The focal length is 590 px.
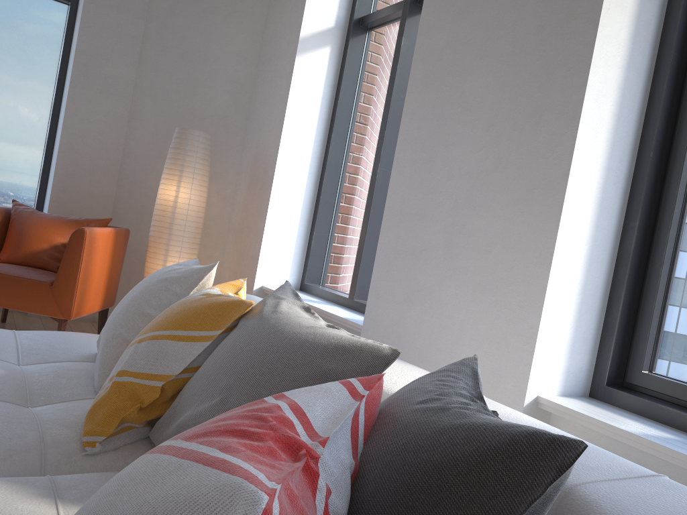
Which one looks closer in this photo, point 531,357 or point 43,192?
point 531,357

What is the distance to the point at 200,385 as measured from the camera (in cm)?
127

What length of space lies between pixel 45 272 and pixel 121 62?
188 centimetres

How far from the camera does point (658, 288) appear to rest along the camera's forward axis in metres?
2.08

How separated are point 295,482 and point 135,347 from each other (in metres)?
1.06

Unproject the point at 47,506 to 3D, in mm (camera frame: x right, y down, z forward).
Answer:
(-529, 446, 1064)

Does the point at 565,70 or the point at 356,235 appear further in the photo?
the point at 356,235

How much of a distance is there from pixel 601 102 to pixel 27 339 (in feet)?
7.20

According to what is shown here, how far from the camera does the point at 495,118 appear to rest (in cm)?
228

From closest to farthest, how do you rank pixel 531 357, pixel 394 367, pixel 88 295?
pixel 394 367
pixel 531 357
pixel 88 295

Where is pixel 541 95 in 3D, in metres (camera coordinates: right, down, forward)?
(0.70, -0.57, 2.11)

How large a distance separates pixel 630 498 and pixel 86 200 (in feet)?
14.8

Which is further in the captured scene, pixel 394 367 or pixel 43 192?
pixel 43 192

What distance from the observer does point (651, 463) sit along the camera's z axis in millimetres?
1756

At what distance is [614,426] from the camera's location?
177 cm

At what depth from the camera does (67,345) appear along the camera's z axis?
216 cm

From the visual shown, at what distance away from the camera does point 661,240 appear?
6.89ft

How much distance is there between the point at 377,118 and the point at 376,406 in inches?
126

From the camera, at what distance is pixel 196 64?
4.54 metres

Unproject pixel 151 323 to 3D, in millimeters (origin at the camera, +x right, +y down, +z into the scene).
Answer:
(-503, 173, 1558)

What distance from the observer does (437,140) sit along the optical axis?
2.56 metres

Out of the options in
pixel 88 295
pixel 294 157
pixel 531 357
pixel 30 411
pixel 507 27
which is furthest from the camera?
pixel 294 157

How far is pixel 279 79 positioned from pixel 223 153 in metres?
0.77
